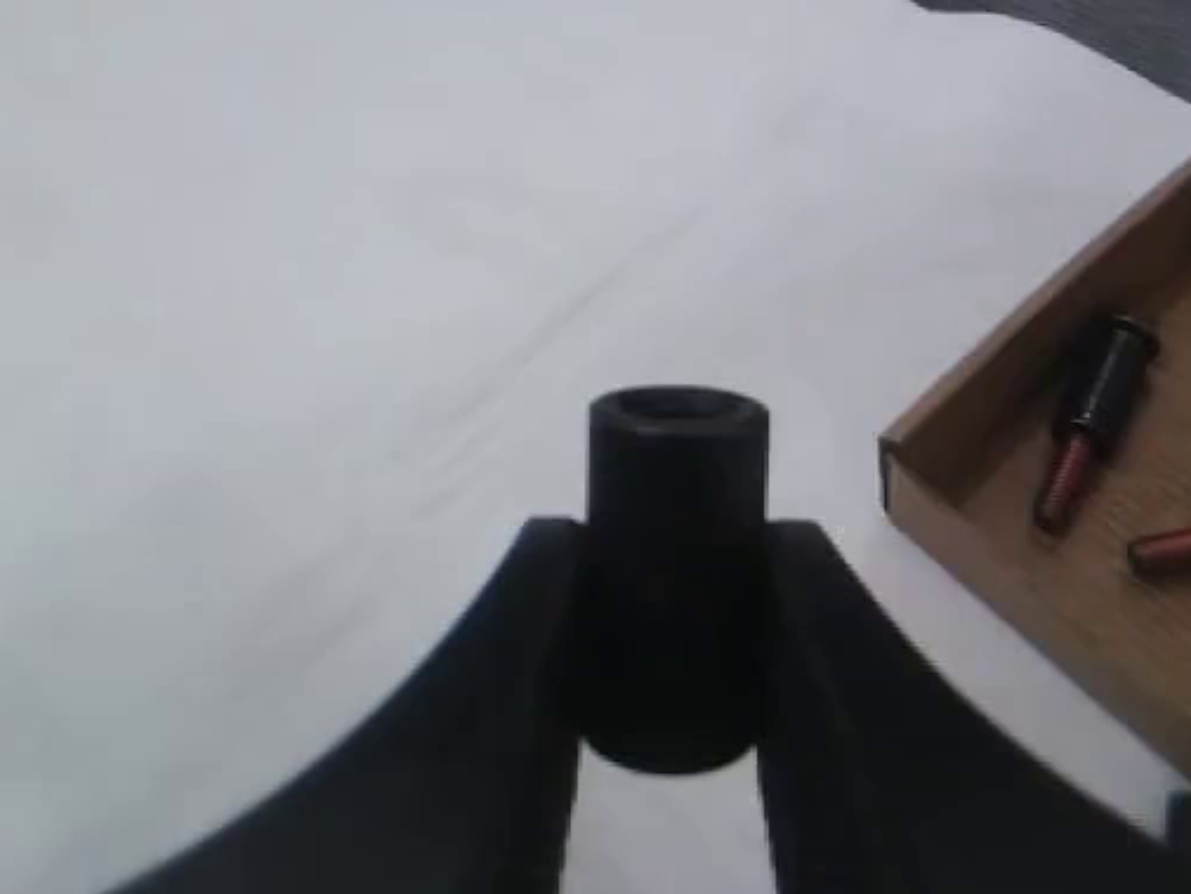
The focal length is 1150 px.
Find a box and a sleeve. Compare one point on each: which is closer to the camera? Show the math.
Box: at (1027, 491), depth ≈ 33.2 cm
Sleeve: at (675, 482), depth ≈ 10.5 cm
Compare the depths: 10.5 < 33.2
Closer to the camera: sleeve
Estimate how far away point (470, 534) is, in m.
0.35
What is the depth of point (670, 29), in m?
0.48
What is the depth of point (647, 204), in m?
0.42
